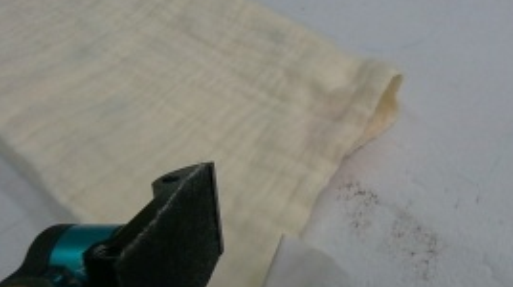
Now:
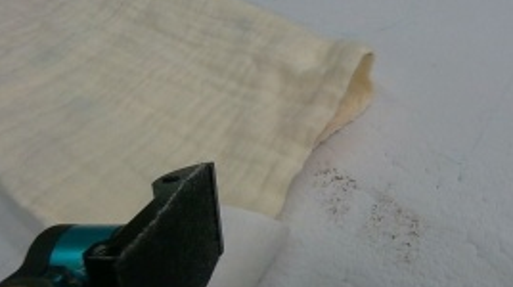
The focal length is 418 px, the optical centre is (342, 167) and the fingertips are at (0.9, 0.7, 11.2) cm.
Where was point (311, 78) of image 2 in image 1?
[341, 96]
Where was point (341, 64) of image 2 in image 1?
[371, 84]
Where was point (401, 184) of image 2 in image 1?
[421, 202]
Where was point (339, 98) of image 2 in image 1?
[368, 117]
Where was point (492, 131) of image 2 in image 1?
[510, 154]
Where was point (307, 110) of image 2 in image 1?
[335, 126]
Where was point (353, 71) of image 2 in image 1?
[382, 92]
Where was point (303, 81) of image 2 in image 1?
[333, 98]
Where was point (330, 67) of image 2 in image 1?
[359, 87]
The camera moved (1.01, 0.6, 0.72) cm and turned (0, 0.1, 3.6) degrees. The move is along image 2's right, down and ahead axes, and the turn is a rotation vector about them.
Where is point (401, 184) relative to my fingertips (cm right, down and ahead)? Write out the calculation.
In image 1: (421, 202)
Lens distortion: small
Corrected for the turn = (421, 202) rotated by (0, -0.1, -3.6) degrees = (422, 197)
Disparity in x = 422 - 401 = 21 px
Pixels from centre = 422 - 342 = 80 px
Depth = (focal length * move right - pixels from centre * move ahead) / disparity = (418 * 1.01 - 80 * 0.72) / 21 = (422.18 - 57.6) / 21 = 364.58 / 21 = 17.4 cm
Right of the camera = (x - centre x) * depth / focal length = (401 - 342) * 17.4 / 418 = 2.5 cm
Down from the camera = (y - centre y) * depth / focal length = (184 - 167) * 17.4 / 418 = 0.7 cm
Offset = (right, down, depth) - fingertips = (2.5, 0.7, 17.4) - (0.9, 0.7, 11.2) = (1.6, 0.0, 6.2) cm
Between the fingers? no
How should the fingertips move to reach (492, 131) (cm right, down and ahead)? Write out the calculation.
In image 1: (510, 154)
Lens distortion: small
Corrected for the turn = (510, 154) rotated by (0, -0.1, -3.6) degrees = (508, 144)
Disparity in x = 508 - 492 = 16 px
Pixels from centre = 508 - 342 = 166 px
Depth = (focal length * move right - pixels from centre * move ahead) / disparity = (418 * 1.01 - 166 * 0.72) / 16 = (422.18 - 119.52) / 16 = 302.66 / 16 = 18.9 cm
Right of the camera = (x - centre x) * depth / focal length = (492 - 342) * 18.9 / 418 = 6.8 cm
Down from the camera = (y - centre y) * depth / focal length = (131 - 167) * 18.9 / 418 = -1.6 cm
Offset = (right, down, depth) - fingertips = (6.8, -1.6, 18.9) - (0.9, 0.7, 11.2) = (5.9, -2.3, 7.7) cm
Between the fingers? no
